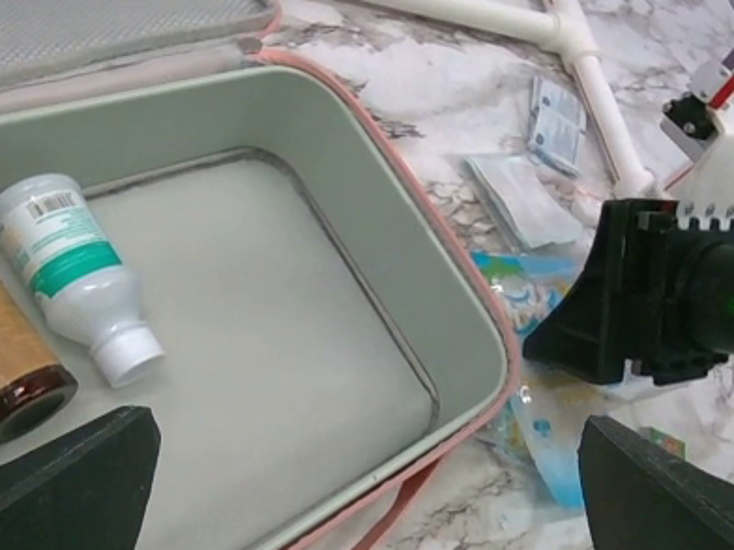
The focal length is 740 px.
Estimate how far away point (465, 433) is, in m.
0.346
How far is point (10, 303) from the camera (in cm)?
31.5
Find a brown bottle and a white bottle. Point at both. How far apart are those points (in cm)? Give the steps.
Brown bottle: at (4, 382), depth ≈ 29.5 cm
White bottle: at (45, 231), depth ≈ 32.9 cm
Gap in the image plane ≈ 6.7 cm
Depth gap = 32.9 - 29.5 = 3.4 cm
Distance = √(gap in the image plane² + depth gap²) = √(6.7² + 3.4²) = 7.5 cm
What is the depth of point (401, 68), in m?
0.570
